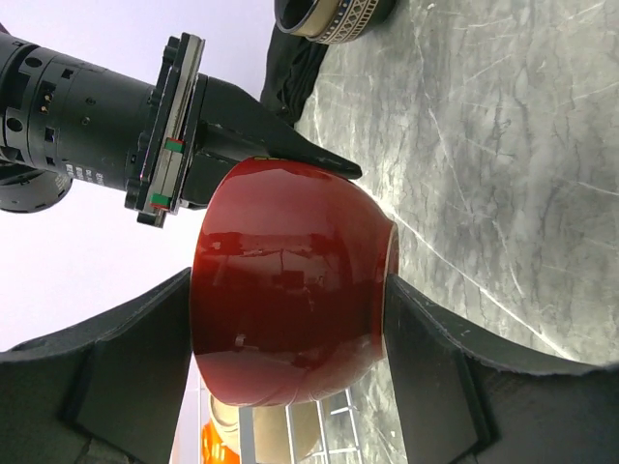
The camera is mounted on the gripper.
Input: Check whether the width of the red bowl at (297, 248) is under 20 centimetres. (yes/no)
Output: yes
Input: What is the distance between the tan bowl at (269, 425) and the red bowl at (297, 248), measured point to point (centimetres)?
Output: Roughly 22.8 centimetres in a straight line.
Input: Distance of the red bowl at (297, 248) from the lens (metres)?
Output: That's 0.122 metres.
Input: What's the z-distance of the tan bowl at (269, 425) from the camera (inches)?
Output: Around 11.6 inches.
